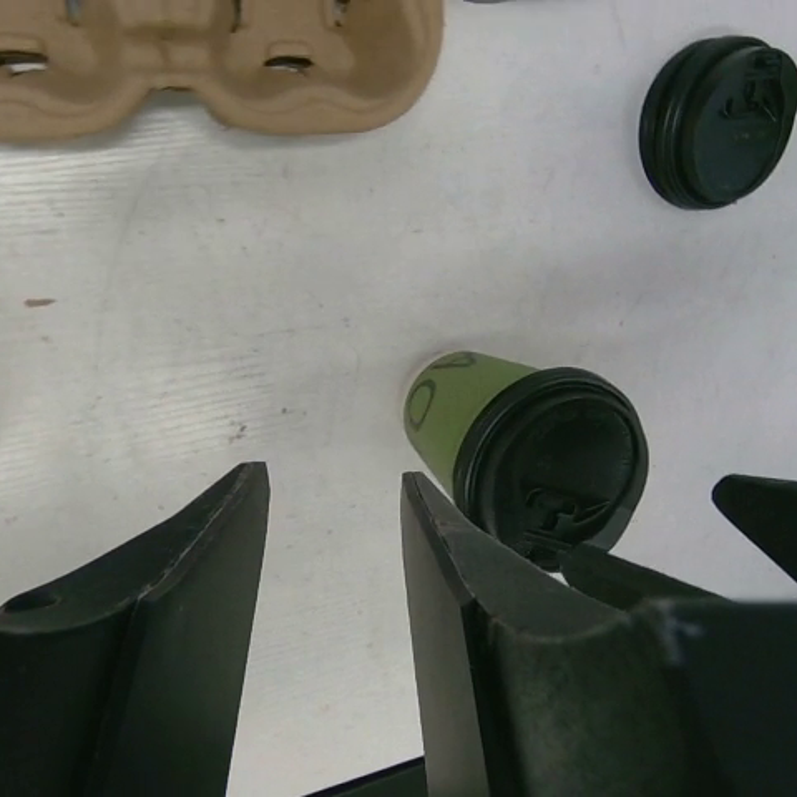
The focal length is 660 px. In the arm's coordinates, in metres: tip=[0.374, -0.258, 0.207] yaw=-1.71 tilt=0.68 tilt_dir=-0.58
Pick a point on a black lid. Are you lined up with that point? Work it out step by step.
Black lid: pixel (724, 98)
Going straight down, the gripper lands at: (221, 335)
Gap right in the image ≈ 0.264 m
Gap up in the image ≈ 0.120 m
Image right, in the arm's axes = (cos(yaw), sin(yaw)) = (cos(-1.71), sin(-1.71)) = (-0.139, -0.990)
Image up, in the arm's axes = (-sin(yaw), cos(yaw)) = (0.990, -0.139)
Move = gap right * image right + gap up * image up = 0.264 * (-0.139, -0.990) + 0.120 * (0.990, -0.139) = (0.082, -0.278) m
New position = tip + move = (0.374, -0.258) + (0.082, -0.278) = (0.456, -0.536) m
Length of the move = sqrt(0.082^2 + (-0.278)^2) = 0.290 m
Lined up (within 0.02 m)? 0.290 >= 0.02, so no
